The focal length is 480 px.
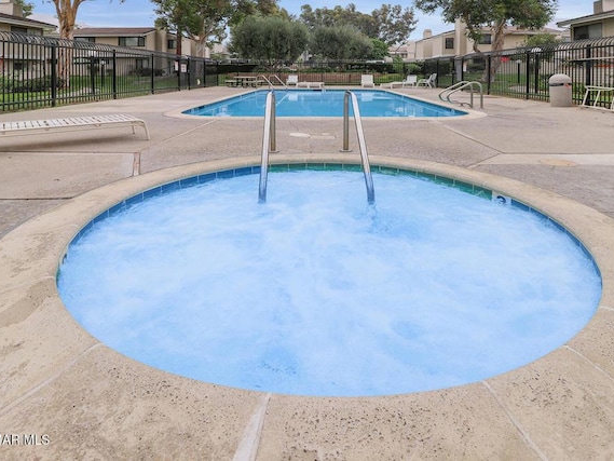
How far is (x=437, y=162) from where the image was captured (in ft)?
17.9

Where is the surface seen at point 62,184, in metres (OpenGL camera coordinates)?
(-2.23, 0.42, -4.43)

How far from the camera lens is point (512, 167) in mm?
5157

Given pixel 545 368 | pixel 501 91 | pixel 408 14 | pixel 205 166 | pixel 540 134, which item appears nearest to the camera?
pixel 545 368

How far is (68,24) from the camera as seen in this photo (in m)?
20.7

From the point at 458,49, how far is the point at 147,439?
5076 cm

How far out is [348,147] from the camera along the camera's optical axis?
6085 mm

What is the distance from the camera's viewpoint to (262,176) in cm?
454

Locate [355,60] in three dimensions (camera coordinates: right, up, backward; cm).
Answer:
(347, 1209, -3419)

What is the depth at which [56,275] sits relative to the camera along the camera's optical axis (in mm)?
2611

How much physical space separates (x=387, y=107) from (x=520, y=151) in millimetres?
9994

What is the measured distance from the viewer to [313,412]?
58.7 inches

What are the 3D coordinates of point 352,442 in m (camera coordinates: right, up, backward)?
(0.13, -0.60, -1.37)

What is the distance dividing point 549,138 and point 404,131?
2.32 metres

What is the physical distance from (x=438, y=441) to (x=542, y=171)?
14.3 ft

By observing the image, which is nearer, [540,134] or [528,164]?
[528,164]

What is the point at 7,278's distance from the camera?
2424mm

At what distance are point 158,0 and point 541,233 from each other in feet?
127

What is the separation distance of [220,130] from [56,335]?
267 inches

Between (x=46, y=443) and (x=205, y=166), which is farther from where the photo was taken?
(x=205, y=166)

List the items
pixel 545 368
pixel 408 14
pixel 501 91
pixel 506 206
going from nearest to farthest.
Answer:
pixel 545 368 < pixel 506 206 < pixel 501 91 < pixel 408 14

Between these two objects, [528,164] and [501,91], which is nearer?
[528,164]

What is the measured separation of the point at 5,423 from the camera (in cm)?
144
